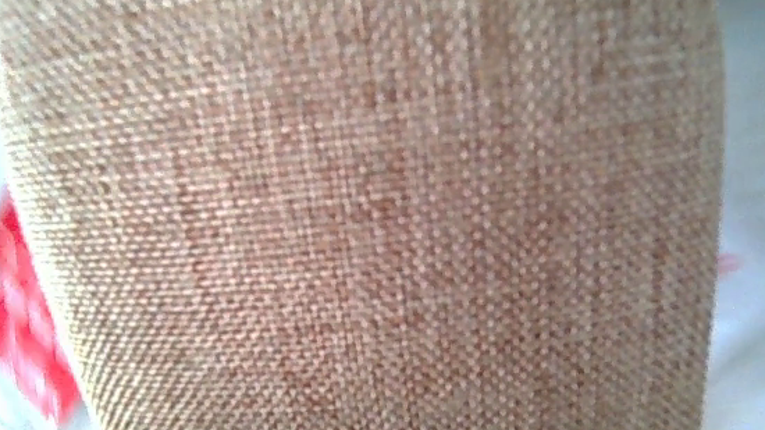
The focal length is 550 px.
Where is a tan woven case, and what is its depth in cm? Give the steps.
Position in the image: (374, 253)
Opposite edges: (38, 267), (714, 267)
Size in the image = 714 - 38 = 676 px
Actual size ~ 6.8 cm
Depth = focal length * actual size / size in the image = 550 * 6.8 / 676 = 5.5 cm
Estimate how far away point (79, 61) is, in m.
0.047
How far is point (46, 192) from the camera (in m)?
0.051
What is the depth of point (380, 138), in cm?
4.9
